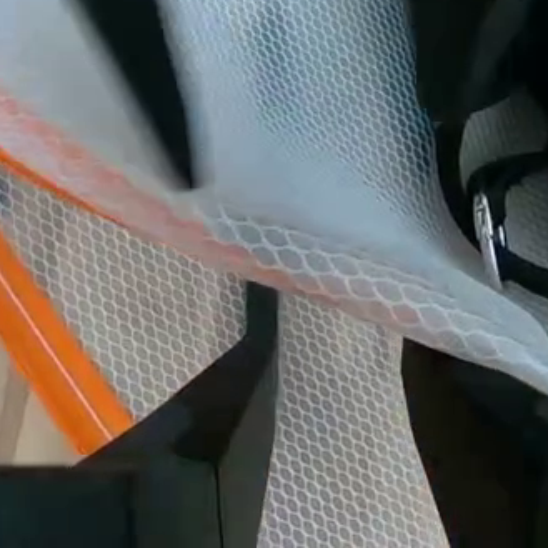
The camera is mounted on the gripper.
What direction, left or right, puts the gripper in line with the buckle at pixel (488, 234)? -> right
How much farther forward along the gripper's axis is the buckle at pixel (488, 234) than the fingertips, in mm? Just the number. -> 73
